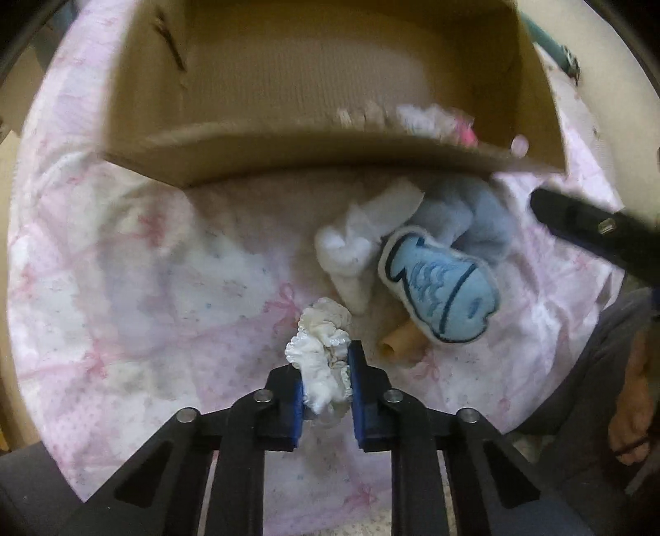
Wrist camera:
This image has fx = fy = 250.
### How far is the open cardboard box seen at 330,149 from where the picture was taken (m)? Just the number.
0.100

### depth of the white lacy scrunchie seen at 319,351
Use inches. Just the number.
4.2

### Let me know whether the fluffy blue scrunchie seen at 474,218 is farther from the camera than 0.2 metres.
No.

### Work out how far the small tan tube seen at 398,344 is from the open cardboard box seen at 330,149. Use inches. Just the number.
4.2

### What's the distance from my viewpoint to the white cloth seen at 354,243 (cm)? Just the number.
12.1

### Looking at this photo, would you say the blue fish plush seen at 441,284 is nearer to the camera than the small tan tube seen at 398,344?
Yes.

